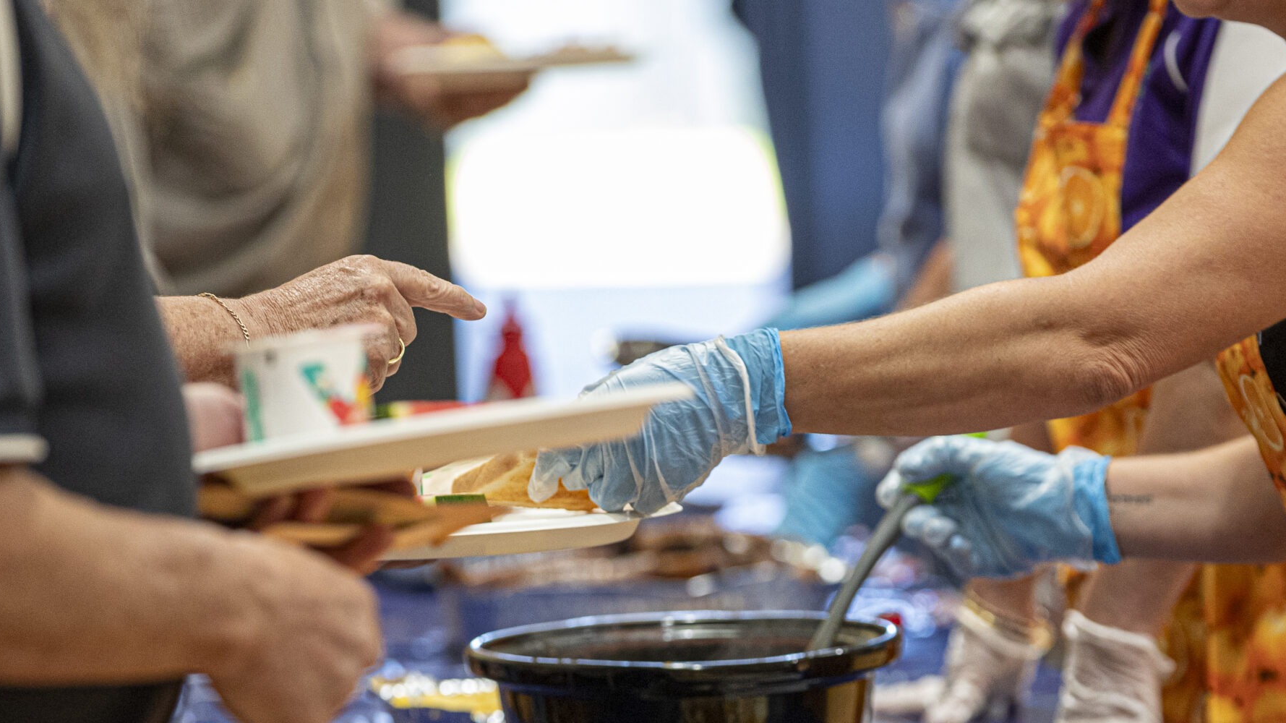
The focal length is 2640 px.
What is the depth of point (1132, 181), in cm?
225.0
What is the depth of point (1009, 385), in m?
1.69
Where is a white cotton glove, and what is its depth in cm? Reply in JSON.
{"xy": [1098, 714], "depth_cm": 213.5}
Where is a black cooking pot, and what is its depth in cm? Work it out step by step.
Pixel: (685, 701)
Edges: (467, 664), (870, 701)
Span in pixels = √((870 - 467)² + (701 - 664)²) = 405 px
Real span ≈ 26.6 cm
Distance = focal length × real span / span in pixels = 2640 × 26.6 / 405 = 173.4 cm
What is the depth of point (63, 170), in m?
1.18
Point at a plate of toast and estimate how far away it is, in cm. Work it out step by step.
Pixel: (426, 441)
Edges: (196, 470), (685, 392)
Span in pixels = √((685 - 196)² + (470 - 392)²) = 495 px
Real span ≈ 22.7 cm
Distance = focal length × real span / span in pixels = 2640 × 22.7 / 495 = 121.1 cm
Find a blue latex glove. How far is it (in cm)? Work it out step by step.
Pixel: (678, 426)
Edges: (532, 498), (780, 361)
Span in pixels = √((780 - 532)² + (498 - 361)²) = 283 px
Real span ≈ 17.6 cm
Distance = focal length × real span / span in pixels = 2640 × 17.6 / 283 = 164.2 cm
